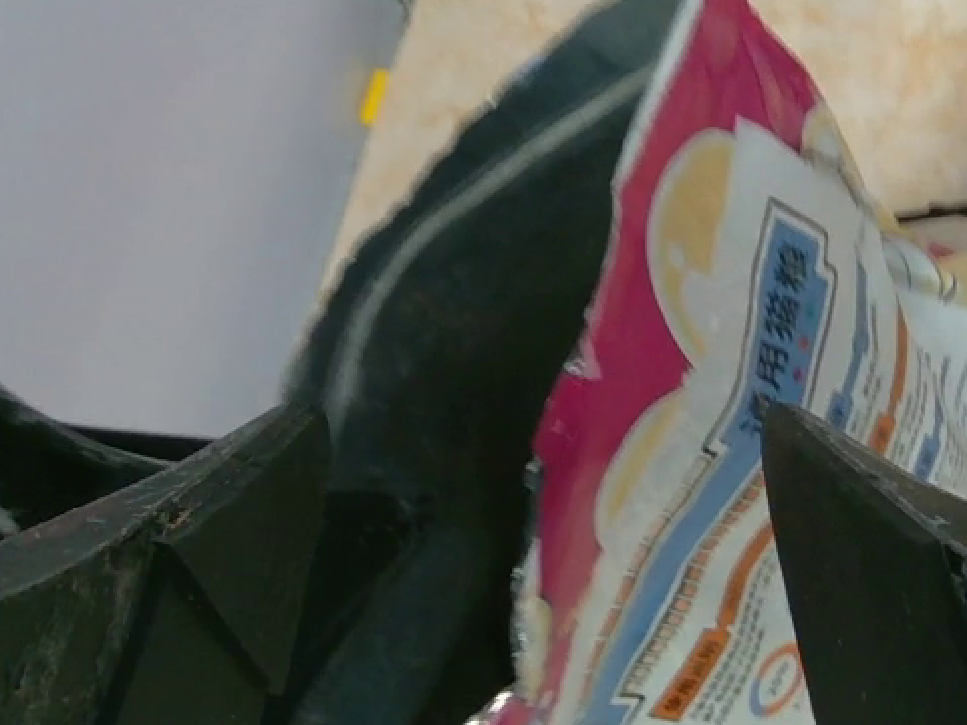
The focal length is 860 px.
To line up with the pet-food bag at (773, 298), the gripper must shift right.
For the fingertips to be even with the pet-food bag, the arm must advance 2.2 in.
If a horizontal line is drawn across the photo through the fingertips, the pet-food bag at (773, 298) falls above it.
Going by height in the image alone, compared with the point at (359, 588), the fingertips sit higher.
